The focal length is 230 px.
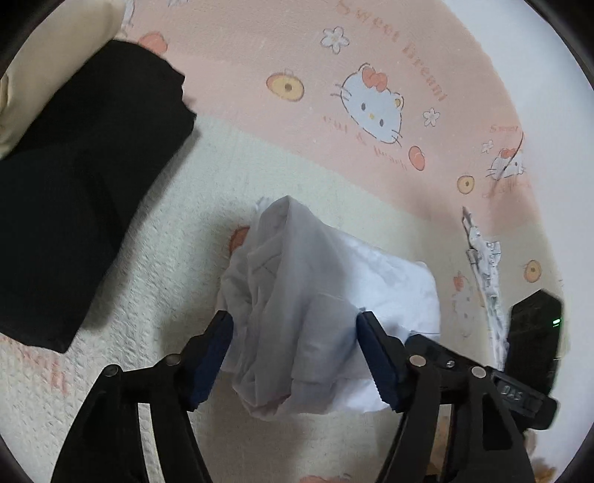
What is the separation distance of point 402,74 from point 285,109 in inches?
11.67

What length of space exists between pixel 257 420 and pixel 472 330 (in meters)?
0.454

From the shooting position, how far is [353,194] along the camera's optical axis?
12.12 inches

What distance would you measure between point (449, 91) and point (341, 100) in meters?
0.314

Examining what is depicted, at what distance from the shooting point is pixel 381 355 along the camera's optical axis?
81 millimetres

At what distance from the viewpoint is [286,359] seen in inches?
3.97

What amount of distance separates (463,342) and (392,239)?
0.820ft

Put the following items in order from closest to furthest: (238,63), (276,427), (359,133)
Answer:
(276,427)
(238,63)
(359,133)

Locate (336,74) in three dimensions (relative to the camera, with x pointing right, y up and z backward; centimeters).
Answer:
(7.9, 34.2, -33.8)

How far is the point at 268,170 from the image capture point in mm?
245

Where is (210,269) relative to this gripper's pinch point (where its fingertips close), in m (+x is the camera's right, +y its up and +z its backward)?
(-0.065, 0.021, -0.036)

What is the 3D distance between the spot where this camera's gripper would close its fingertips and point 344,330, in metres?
0.036

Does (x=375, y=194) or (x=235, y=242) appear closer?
(x=235, y=242)

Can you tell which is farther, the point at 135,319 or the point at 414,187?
the point at 414,187

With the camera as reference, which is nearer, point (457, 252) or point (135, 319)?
point (135, 319)

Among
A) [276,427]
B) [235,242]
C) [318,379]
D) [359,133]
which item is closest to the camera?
[318,379]

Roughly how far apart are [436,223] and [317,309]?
0.462 metres

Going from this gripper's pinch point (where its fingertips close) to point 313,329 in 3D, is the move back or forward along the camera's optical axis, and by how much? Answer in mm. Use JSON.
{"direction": "back", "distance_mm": 29}

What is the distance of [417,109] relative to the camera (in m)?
0.414

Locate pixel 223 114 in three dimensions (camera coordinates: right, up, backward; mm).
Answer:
(-95, 181, -253)

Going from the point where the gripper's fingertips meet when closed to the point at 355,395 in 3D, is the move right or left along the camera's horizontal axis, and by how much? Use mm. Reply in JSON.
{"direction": "right", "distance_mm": 32}

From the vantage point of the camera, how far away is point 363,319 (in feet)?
0.335

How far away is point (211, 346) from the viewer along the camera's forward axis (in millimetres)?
83

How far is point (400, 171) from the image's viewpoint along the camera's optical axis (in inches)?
17.65

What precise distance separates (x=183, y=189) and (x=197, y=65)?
0.897ft

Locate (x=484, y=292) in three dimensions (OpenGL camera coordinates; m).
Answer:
(0.474, -0.101, -0.421)

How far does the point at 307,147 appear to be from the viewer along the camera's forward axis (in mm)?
305
